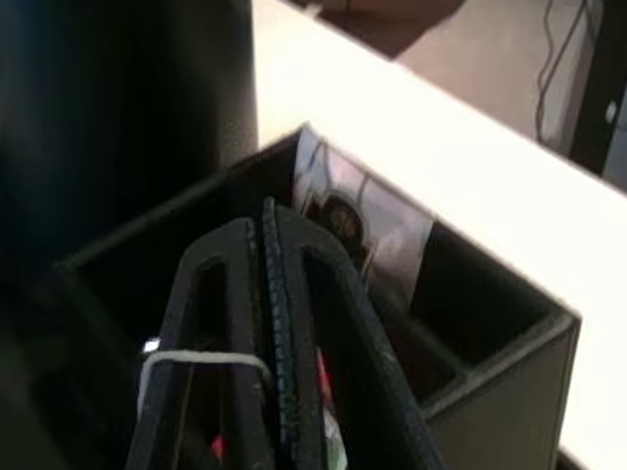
Prompt: What's the range from the camera to point (404, 7)? (in mm) Answer in JSON.
Response: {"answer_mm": 1370}

Prompt: What's the camera's distance to the kettle @ (111, 30)? (in mm) Answer in JSON.
Response: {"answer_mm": 399}

Prompt: What depth would a depth sensor at the camera report for point (480, 70)? (in mm) Answer in JSON.
Response: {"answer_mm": 2031}

Prompt: How far off is point (605, 461) from the kettle @ (111, 30)? (in mm) Answer in JSON.
Response: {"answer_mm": 259}

Prompt: Depth reading at point (152, 35)? (in mm) Answer in JSON.
Response: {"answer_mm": 405}

Prompt: What depth would a depth sensor at the camera report for point (605, 461)? (in mm) Answer in JSON.
Response: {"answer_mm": 415}

